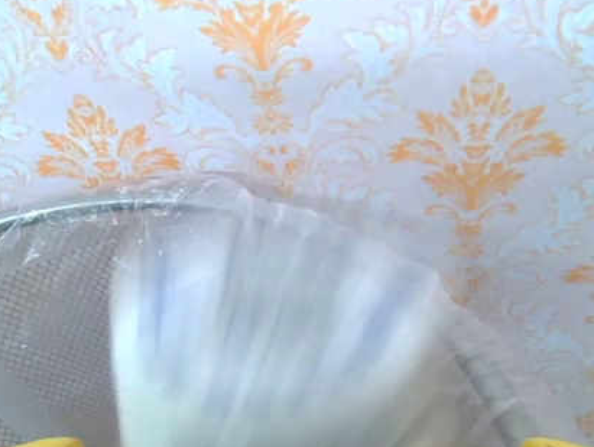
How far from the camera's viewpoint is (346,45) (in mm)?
185

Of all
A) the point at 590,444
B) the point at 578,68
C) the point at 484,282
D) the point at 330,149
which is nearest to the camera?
the point at 578,68

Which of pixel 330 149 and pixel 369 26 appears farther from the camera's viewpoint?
pixel 330 149

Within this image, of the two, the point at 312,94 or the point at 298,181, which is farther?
the point at 298,181

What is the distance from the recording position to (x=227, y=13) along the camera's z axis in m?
0.183

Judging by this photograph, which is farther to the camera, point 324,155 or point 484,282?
point 484,282

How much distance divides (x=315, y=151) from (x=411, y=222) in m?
0.049

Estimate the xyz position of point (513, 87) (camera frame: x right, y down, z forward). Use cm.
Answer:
(7.1, -4.4, 18.7)

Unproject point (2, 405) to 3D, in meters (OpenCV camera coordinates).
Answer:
(-0.123, 0.076, 0.232)

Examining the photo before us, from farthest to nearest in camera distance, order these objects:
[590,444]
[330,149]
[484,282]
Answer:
[590,444] → [484,282] → [330,149]

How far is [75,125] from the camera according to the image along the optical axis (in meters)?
0.216

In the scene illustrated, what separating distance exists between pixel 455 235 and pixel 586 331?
0.084 meters

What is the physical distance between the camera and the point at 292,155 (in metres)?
0.213

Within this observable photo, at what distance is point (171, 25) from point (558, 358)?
0.222 meters

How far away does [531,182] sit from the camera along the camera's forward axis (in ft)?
0.682

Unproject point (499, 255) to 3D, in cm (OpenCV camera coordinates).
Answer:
(8.3, 1.3, 23.0)

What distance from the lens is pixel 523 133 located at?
19.6 centimetres

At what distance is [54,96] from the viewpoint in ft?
0.688

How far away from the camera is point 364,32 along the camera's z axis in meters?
0.182

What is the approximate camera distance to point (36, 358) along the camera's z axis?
0.231 metres

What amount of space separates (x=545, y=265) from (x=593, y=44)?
0.092 meters

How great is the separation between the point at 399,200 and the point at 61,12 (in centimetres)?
13.6
